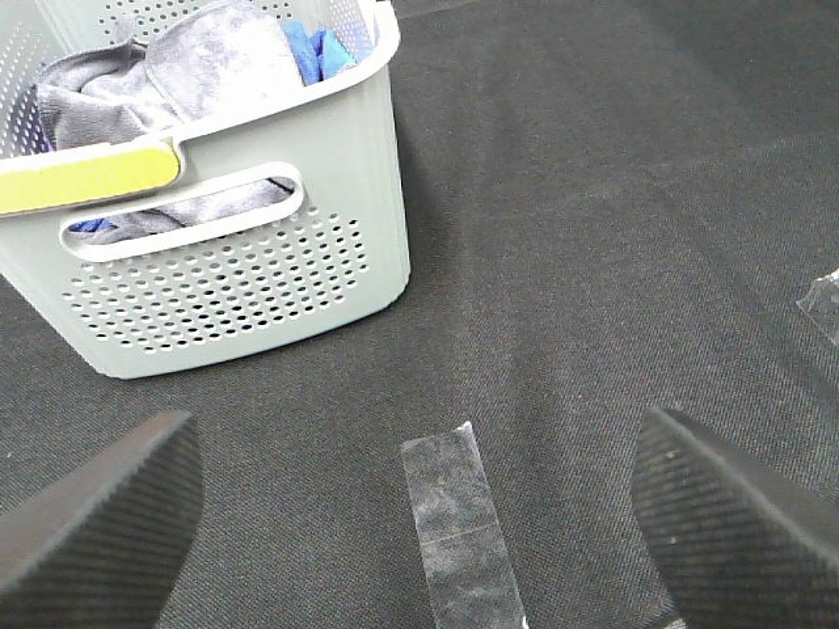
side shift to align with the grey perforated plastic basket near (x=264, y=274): left: 9 centimeters
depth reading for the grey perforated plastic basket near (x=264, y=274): 38 centimeters
